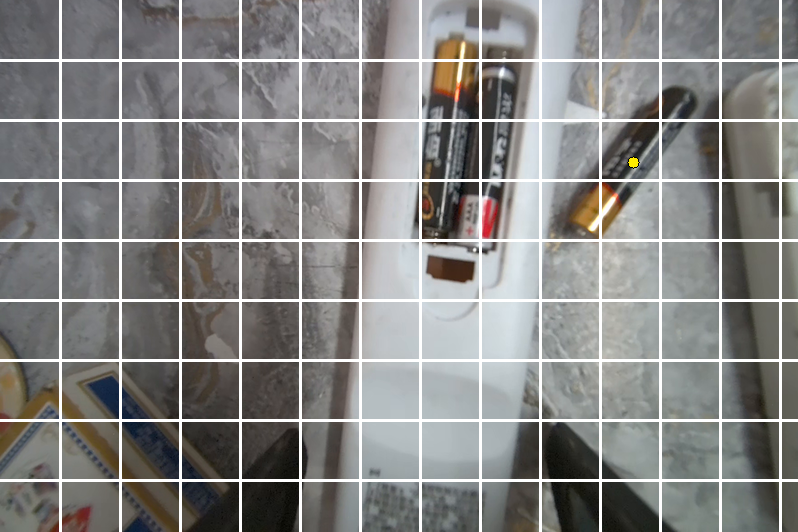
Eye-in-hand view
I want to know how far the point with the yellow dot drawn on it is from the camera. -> 0.082m
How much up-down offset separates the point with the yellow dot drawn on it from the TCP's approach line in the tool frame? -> up by 0.075m
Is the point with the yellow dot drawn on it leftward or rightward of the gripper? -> right
